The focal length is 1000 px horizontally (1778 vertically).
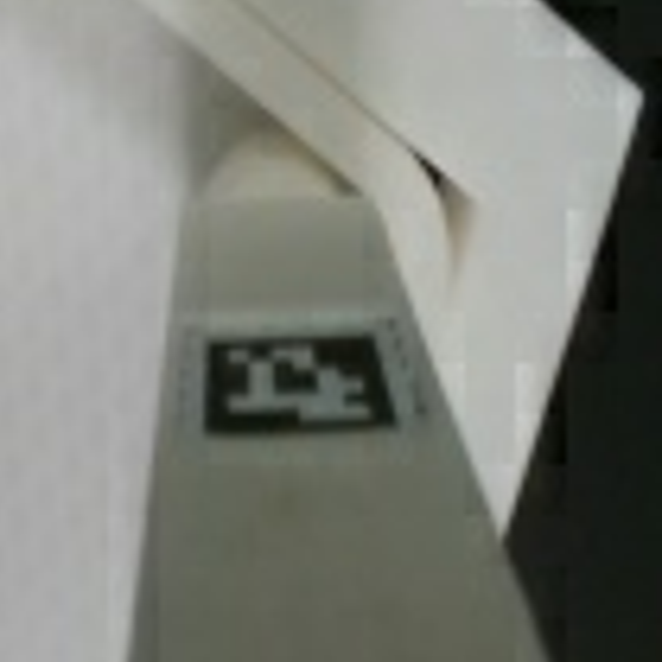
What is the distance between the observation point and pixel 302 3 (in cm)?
16.9

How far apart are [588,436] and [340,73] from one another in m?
0.08

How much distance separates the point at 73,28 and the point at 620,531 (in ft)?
0.41

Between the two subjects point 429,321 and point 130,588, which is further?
point 130,588

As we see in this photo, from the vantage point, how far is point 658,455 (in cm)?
21.4

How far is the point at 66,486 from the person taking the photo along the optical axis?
0.20 meters

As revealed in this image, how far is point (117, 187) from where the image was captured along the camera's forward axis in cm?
19.8

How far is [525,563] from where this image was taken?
21.6 cm

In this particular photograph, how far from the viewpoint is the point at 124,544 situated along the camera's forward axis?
0.21m

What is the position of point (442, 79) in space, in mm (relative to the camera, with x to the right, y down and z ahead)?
(18, -23, 171)

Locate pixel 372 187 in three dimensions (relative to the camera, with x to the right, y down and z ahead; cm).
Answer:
(0.7, -1.4, 17.5)

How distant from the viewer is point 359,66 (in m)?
0.17

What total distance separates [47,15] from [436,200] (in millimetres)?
78

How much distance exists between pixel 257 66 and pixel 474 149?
38mm

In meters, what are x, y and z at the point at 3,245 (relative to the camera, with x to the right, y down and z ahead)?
(-0.065, -0.010, 0.198)

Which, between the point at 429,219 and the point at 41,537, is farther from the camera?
the point at 41,537

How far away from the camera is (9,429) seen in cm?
20.2

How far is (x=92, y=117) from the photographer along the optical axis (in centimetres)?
19.6

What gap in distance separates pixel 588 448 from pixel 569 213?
4.8cm

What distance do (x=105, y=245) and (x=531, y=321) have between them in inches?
3.28

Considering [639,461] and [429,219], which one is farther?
[639,461]
